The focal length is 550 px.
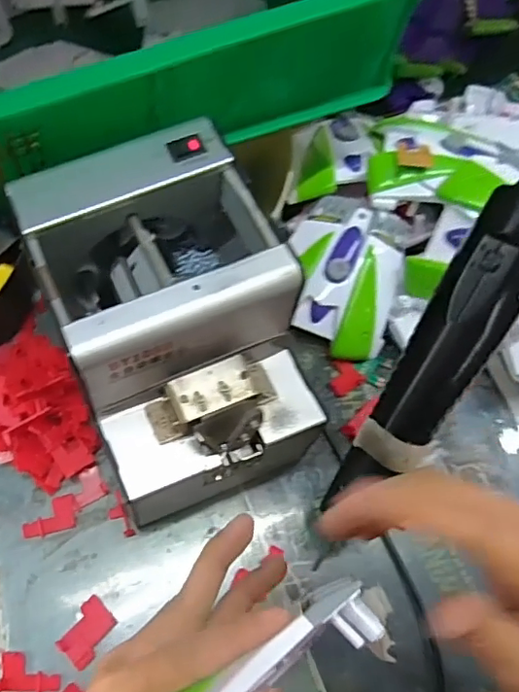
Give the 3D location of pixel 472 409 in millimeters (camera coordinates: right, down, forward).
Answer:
(145, 54, 429)

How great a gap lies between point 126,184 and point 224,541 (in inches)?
7.83

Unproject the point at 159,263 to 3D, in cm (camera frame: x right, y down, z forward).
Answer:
(-5.9, -4.0, 30.4)

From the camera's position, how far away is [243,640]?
182 mm

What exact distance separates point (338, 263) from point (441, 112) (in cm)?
19.2

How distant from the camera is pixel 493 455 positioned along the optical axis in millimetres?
418

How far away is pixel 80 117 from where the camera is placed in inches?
12.49

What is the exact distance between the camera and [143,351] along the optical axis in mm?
270

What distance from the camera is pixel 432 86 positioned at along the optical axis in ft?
1.895

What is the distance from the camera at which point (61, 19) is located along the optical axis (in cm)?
41.8

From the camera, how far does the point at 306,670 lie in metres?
0.326

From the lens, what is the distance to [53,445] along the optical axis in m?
0.351

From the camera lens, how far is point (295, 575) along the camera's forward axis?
1.164ft

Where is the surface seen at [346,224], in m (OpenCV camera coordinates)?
(0.054, -0.081, 0.438)
